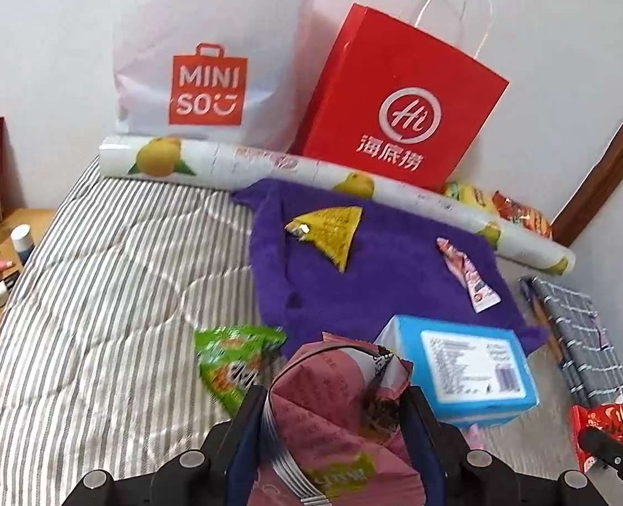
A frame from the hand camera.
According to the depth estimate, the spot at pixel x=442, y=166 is 18.8 in from the camera.
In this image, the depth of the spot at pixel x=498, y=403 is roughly 9.3 in.
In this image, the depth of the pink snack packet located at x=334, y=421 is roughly 3.7 in.
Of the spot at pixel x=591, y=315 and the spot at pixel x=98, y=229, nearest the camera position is the spot at pixel x=98, y=229.
